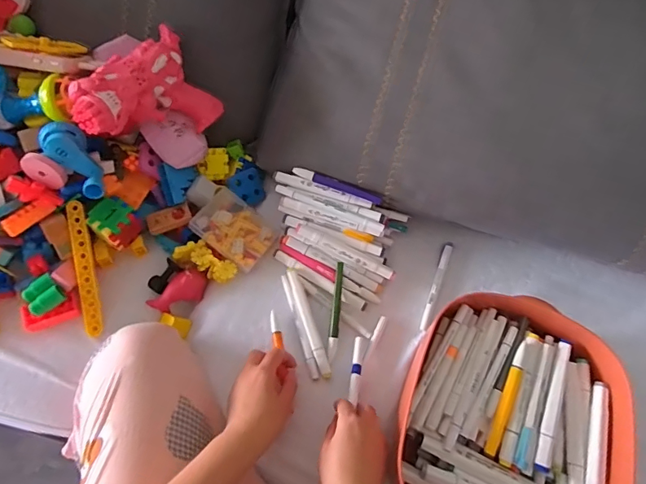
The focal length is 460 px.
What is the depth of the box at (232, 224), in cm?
65.5
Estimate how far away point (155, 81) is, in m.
0.58
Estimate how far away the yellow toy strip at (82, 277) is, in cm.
60.8
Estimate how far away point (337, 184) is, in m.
0.63
